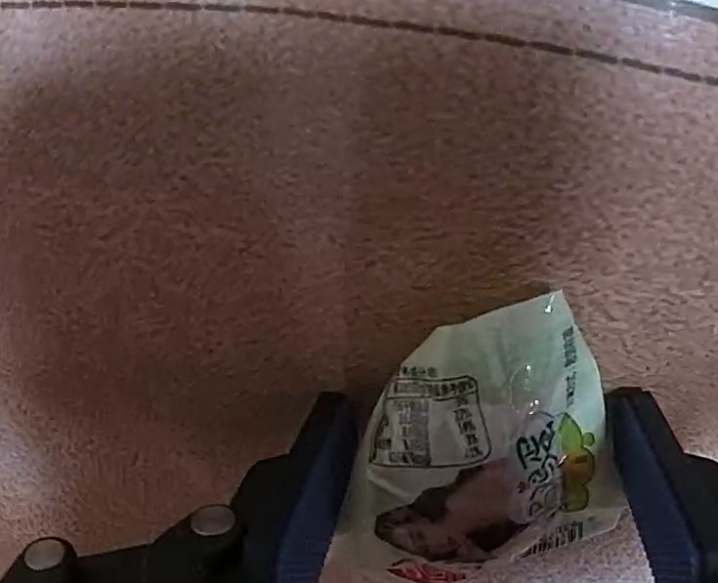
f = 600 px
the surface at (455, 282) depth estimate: 108 millimetres
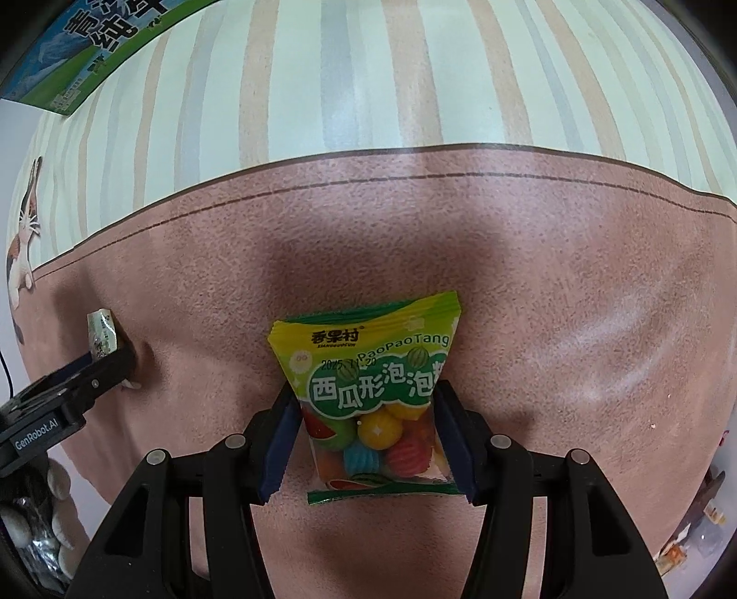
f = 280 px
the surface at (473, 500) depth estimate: 58 millimetres
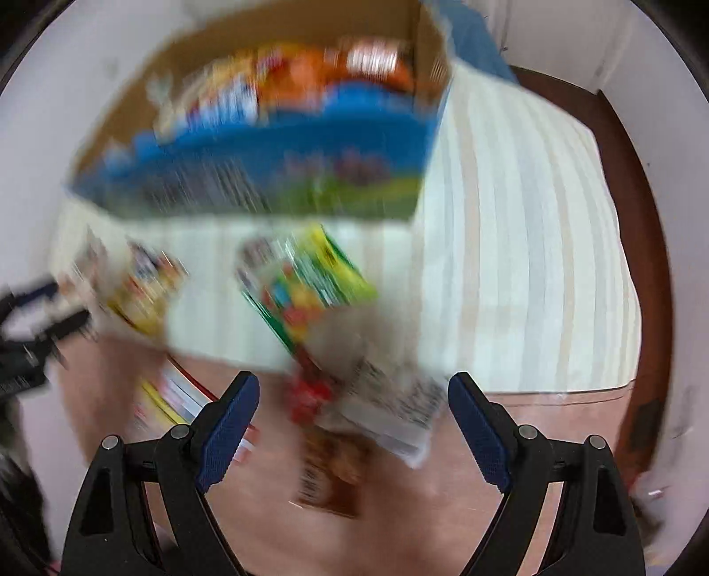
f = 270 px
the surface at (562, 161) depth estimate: 188 millimetres
